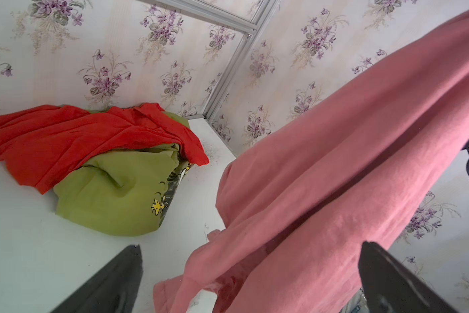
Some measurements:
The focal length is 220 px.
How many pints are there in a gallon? Eight pints
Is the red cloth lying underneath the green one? No, it's on top.
Give me the side offset to the olive cloth located at (117, 197), measured from the fingertips. left 252 mm
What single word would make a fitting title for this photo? Fabrics
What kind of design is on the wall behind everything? The wall has a pattern of purplish flowers with stems and leaves on a pale background.
